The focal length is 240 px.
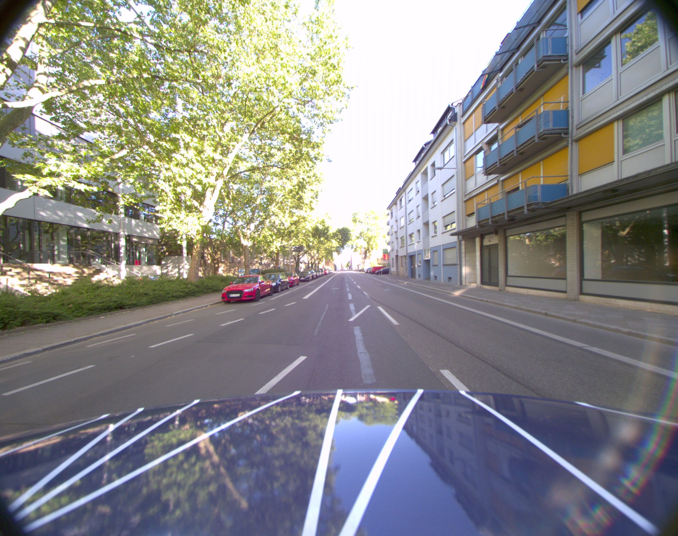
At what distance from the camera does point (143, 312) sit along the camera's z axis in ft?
33.3

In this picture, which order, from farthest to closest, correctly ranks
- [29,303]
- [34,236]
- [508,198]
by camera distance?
[34,236]
[508,198]
[29,303]

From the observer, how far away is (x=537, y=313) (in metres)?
7.98

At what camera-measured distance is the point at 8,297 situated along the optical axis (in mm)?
6704

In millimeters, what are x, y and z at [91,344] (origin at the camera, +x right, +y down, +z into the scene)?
(-6538, 1923, 6244)

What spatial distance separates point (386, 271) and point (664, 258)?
4191 cm

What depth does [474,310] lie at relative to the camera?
9.08m

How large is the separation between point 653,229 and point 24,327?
26457 mm

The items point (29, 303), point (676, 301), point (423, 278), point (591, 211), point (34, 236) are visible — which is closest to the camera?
point (676, 301)

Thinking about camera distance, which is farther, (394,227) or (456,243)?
(394,227)

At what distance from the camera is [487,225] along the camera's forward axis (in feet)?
39.8

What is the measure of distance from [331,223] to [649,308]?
4629 centimetres

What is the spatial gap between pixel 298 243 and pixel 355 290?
32.1 meters

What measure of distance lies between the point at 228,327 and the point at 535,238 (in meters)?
15.3

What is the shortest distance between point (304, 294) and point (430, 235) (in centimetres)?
1458

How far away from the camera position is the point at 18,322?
642 cm

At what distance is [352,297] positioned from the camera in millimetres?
13375

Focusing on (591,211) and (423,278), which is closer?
(591,211)

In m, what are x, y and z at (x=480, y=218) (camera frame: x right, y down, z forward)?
(7.39, -2.76, 12.57)

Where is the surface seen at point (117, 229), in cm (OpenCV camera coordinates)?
(-2126, -393, 2275)

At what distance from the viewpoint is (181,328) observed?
757 centimetres

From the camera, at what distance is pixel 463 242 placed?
56.2ft

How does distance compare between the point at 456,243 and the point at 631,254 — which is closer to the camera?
the point at 631,254
